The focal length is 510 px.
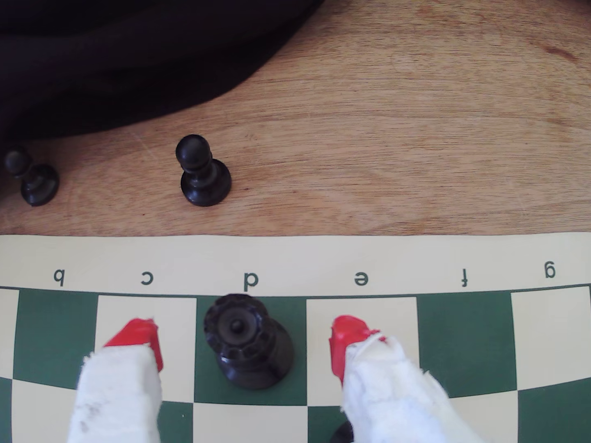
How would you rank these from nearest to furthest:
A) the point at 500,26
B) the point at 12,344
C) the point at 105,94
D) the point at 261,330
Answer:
the point at 261,330, the point at 12,344, the point at 105,94, the point at 500,26

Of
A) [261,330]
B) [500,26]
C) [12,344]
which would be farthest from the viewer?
[500,26]

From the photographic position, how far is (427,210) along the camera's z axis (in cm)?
18.2

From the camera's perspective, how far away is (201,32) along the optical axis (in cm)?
18.4

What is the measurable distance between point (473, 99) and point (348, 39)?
0.204 ft

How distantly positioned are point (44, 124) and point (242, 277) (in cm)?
10.9

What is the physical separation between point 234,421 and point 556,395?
117 mm

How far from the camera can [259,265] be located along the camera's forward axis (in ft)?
0.571

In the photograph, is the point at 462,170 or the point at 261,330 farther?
the point at 462,170

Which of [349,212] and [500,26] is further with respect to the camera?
[500,26]

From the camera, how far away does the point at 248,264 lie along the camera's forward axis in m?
0.174

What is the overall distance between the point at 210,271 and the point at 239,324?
0.191ft

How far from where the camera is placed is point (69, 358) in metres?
0.161

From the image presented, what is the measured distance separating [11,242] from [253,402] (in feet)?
0.382

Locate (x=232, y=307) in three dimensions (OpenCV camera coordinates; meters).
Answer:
(-0.015, 0.021, 0.119)

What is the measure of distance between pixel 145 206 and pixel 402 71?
0.397 feet

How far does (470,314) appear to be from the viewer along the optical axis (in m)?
0.166

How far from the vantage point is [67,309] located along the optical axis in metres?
0.168

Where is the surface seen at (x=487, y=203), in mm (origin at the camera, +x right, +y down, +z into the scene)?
(74, -7, 183)

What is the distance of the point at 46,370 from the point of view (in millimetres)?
159

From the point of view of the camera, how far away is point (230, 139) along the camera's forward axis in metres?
0.194

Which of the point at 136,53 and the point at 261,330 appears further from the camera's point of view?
the point at 136,53

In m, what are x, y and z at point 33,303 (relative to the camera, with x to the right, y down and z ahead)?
(-0.100, 0.031, 0.168)
